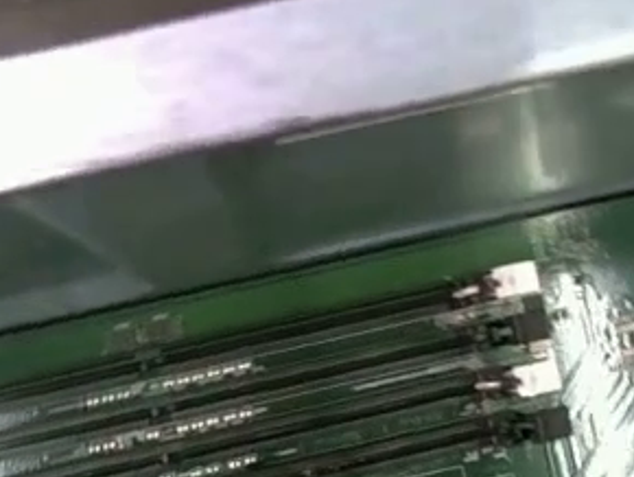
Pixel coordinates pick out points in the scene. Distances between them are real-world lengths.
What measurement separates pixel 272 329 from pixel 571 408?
7.0 cm

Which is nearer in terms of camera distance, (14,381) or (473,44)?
(473,44)

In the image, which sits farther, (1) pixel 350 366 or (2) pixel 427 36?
(1) pixel 350 366

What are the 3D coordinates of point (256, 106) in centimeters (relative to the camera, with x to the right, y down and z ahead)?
(-0.3, -0.6, 4.4)

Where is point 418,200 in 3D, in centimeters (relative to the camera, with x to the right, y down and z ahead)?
(1.7, -0.6, 15.1)

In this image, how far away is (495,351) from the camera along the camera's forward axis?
0.19 metres

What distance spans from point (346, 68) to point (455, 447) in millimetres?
155

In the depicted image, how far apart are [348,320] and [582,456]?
0.06 meters

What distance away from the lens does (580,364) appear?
19.4 centimetres

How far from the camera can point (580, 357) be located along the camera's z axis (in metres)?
0.19

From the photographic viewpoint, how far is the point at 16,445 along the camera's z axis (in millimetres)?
184

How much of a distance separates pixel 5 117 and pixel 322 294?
151mm

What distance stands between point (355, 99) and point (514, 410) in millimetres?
152

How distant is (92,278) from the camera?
5.95 inches

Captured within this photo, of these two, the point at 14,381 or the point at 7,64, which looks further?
the point at 14,381

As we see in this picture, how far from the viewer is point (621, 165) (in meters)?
0.16

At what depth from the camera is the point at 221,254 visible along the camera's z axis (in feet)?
0.52

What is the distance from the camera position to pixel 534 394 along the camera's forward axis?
6.95 inches

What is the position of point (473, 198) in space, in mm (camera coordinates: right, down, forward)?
(29, -7, 167)

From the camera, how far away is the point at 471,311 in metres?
0.19
